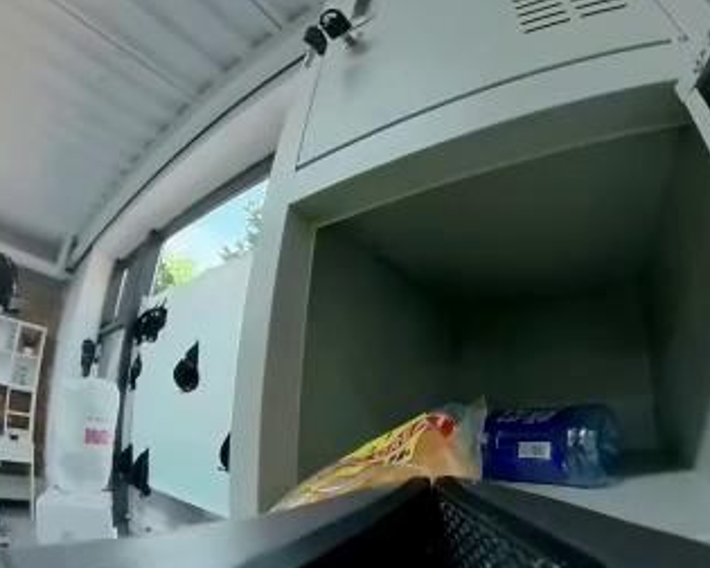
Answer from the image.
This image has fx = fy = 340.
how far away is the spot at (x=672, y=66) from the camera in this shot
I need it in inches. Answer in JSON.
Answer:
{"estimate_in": 4.1}
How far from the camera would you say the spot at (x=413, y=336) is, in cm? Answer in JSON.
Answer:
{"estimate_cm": 40.9}
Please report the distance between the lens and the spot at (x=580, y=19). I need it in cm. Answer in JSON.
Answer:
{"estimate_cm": 14.6}
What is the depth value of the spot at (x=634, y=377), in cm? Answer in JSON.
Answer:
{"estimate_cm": 35.6}
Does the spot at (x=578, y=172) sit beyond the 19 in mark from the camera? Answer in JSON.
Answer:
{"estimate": false}
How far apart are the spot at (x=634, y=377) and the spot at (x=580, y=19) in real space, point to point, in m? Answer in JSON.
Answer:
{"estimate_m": 0.441}
